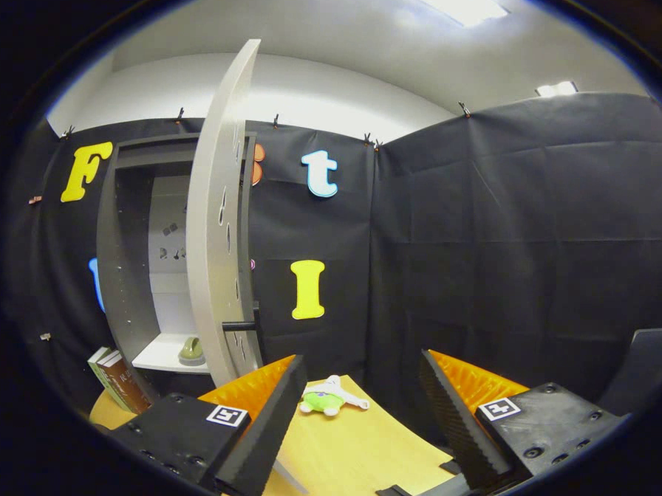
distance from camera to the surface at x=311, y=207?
129.6 centimetres
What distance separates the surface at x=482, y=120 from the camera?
75.7 centimetres
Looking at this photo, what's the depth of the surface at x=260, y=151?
117.1 centimetres
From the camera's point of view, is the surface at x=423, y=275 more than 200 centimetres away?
no
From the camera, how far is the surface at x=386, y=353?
125.4 centimetres
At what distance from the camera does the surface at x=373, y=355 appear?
134.1 centimetres
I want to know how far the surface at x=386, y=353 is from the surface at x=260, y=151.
146.5 centimetres
